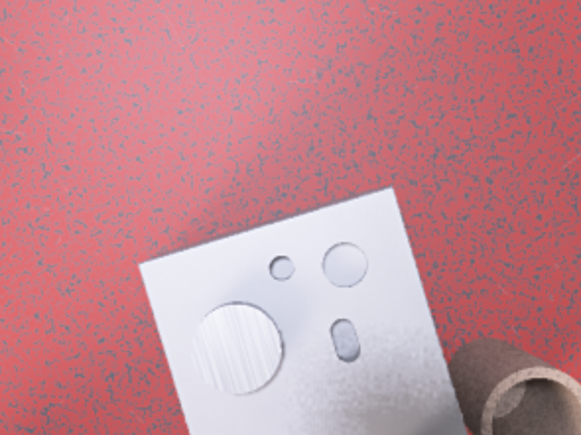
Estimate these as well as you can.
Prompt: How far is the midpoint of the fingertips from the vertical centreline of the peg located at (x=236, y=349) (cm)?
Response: 1.7

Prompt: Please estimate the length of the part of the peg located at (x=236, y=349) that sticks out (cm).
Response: 0.8

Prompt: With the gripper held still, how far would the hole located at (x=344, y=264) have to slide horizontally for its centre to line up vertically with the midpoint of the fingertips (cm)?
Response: 2.9

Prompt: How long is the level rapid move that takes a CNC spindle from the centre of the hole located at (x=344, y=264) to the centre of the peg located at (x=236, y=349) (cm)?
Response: 4.2

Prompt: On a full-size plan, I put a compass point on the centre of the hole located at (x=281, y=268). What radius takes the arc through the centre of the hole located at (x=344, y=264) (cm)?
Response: 2.0

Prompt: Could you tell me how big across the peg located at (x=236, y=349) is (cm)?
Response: 2.7

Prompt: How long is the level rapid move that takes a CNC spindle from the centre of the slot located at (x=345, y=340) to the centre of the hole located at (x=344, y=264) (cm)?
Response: 2.4

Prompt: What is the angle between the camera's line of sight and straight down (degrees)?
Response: 1

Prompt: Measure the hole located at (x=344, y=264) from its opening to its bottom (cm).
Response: 0.4

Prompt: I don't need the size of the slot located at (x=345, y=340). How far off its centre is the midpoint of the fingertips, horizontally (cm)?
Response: 1.8

